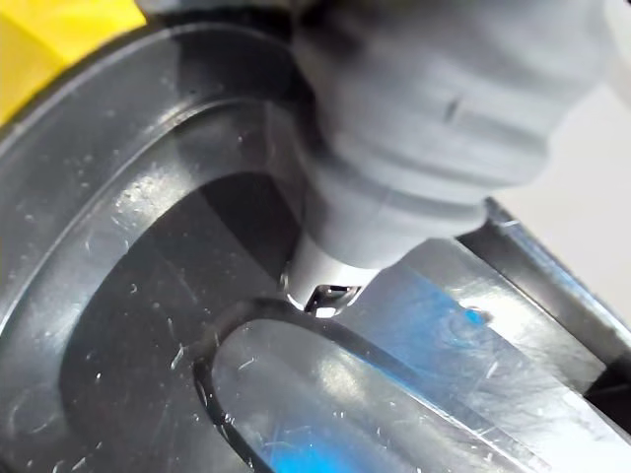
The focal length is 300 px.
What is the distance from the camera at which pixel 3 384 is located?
8.2cm

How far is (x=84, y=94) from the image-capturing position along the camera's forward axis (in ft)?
0.205

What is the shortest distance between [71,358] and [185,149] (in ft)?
0.293

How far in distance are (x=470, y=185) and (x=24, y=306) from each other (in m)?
0.126

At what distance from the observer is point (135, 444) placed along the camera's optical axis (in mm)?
111

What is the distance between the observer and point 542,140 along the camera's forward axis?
0.061m

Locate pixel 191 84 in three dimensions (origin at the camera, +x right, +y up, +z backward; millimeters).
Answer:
(-35, 42, -79)

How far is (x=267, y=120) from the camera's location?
93 millimetres

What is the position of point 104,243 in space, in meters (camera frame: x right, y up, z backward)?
(-0.066, 0.000, -0.091)

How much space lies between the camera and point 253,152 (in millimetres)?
99

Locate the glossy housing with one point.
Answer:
(345, 394)

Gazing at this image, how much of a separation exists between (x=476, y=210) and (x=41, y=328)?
0.449 ft

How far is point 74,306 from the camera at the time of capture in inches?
4.03

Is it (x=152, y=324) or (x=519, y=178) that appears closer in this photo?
(x=519, y=178)

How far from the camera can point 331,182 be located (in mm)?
69

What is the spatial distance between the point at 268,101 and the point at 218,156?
25mm

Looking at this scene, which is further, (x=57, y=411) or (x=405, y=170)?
(x=57, y=411)

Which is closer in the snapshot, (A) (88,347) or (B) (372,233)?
(B) (372,233)
